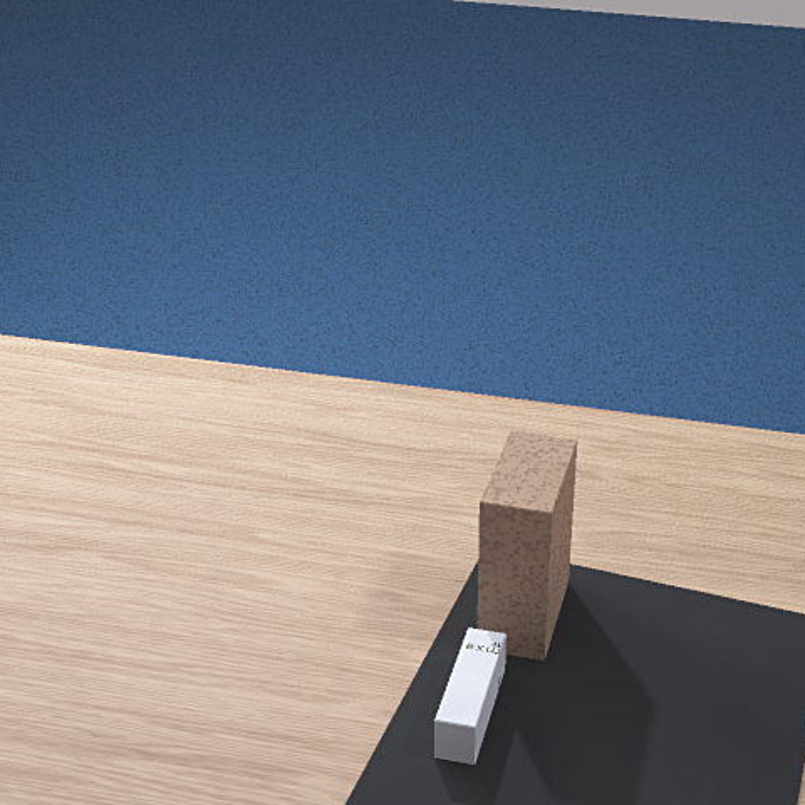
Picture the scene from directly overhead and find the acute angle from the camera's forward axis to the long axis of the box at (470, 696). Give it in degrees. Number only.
16
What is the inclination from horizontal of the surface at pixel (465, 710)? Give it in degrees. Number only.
0
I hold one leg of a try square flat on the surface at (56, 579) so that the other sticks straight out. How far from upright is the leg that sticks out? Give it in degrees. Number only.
0
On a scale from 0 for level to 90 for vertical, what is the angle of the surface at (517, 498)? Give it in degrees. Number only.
2
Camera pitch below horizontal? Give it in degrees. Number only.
31
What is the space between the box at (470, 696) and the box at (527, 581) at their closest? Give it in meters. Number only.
0.014
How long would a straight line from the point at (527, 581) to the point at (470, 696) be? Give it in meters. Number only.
0.085
